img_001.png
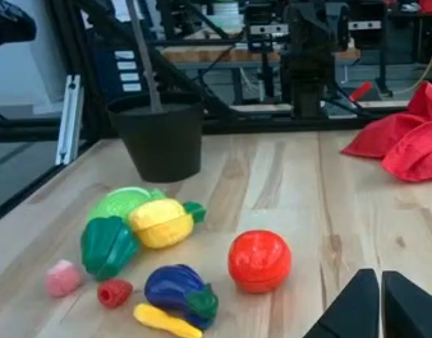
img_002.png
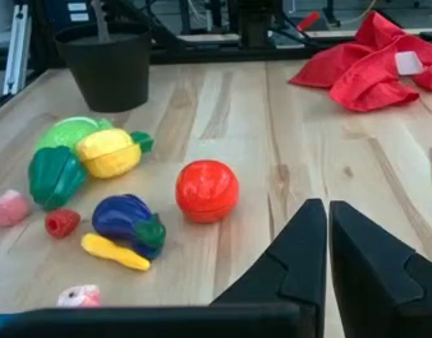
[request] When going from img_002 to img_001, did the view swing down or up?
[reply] up
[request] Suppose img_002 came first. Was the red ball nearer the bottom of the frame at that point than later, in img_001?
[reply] no
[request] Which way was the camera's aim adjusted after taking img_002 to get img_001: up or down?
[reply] up
